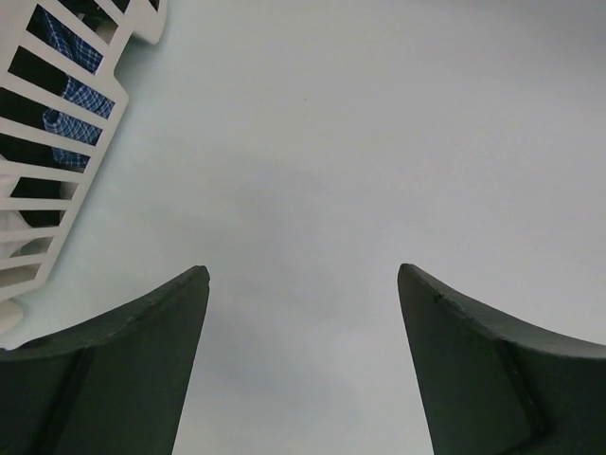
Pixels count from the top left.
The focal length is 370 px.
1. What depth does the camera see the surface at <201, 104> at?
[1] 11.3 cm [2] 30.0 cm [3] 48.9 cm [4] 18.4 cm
2
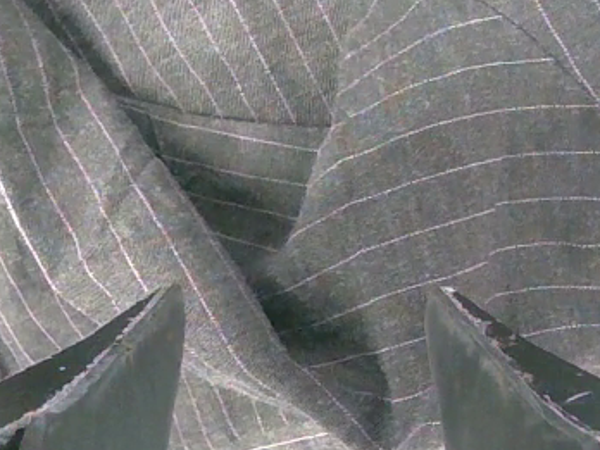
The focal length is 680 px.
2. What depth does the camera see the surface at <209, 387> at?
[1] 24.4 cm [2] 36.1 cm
1
